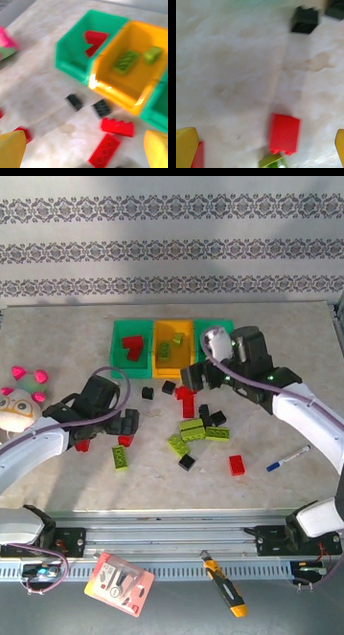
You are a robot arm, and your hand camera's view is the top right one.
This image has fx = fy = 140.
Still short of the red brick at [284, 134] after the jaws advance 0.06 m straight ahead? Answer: No
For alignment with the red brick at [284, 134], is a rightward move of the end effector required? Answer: Yes
